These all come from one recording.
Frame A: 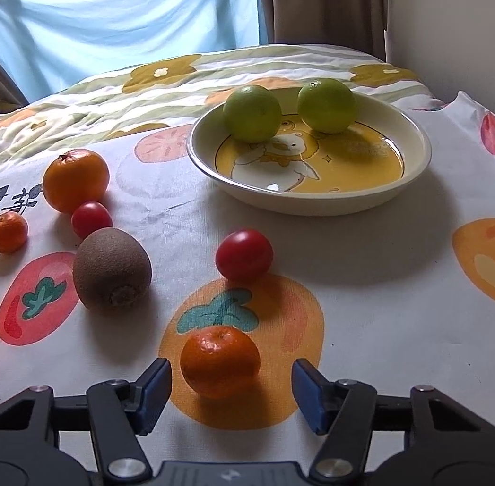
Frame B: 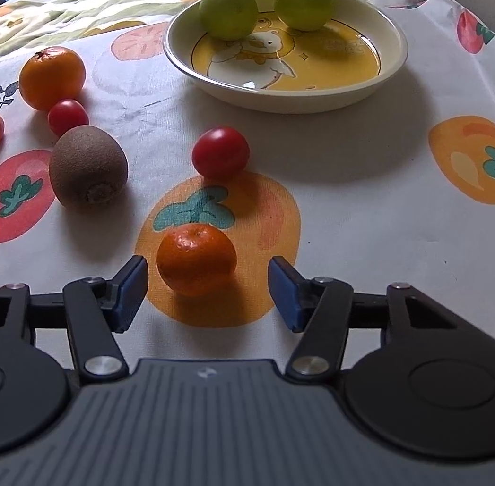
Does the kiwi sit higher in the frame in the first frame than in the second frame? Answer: no
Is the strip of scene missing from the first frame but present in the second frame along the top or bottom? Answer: bottom
